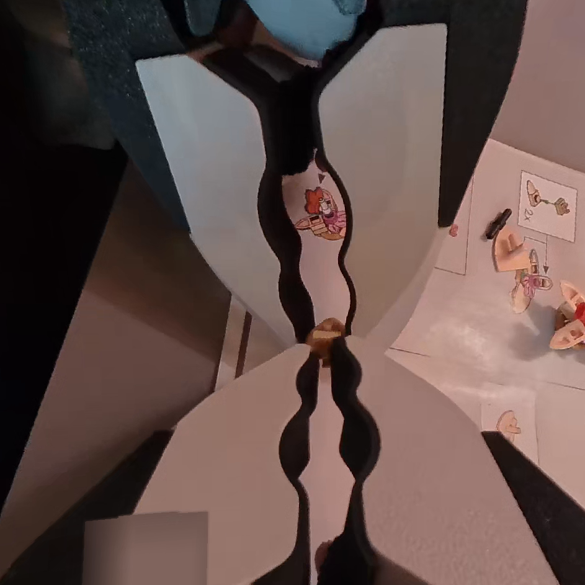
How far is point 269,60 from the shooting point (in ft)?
0.46

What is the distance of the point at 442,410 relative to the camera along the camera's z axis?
0.311 feet

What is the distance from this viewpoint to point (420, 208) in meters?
0.12

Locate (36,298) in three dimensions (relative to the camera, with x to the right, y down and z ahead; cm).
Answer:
(-12.2, 0.7, 25.9)

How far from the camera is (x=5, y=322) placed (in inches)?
9.35

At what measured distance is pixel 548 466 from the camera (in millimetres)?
174

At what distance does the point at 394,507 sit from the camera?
72 mm

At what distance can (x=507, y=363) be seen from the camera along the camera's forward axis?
0.19m

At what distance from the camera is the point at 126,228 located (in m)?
0.18

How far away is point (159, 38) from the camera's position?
11.9cm
